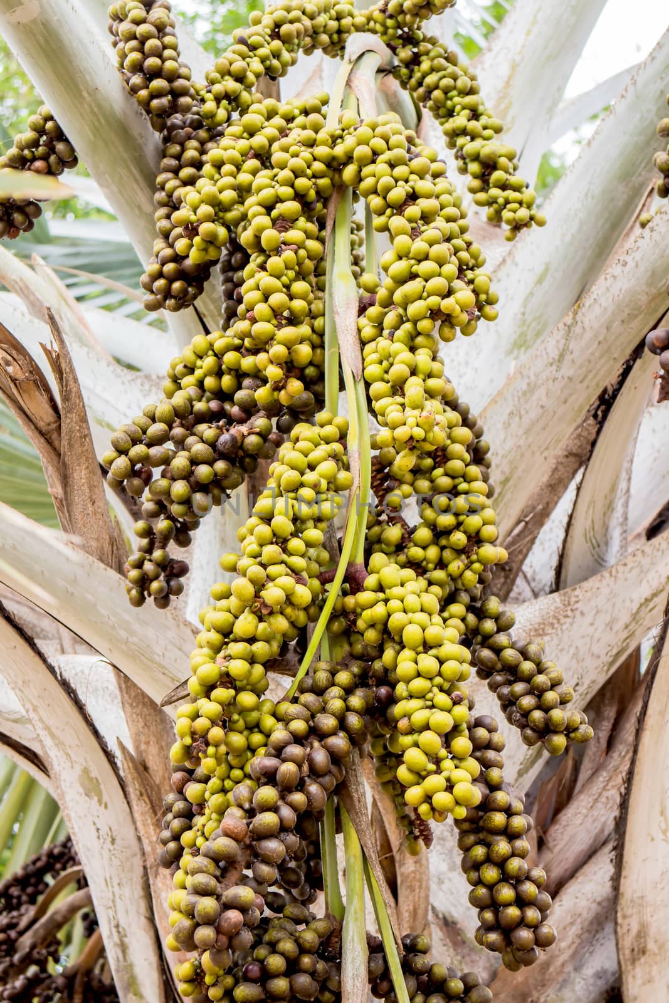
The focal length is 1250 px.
1. distance camera the palm fruit bunch at (501, 860)
[A] 32 centimeters
[B] 62 centimeters
[C] 239 centimeters
[D] 122 centimeters
D
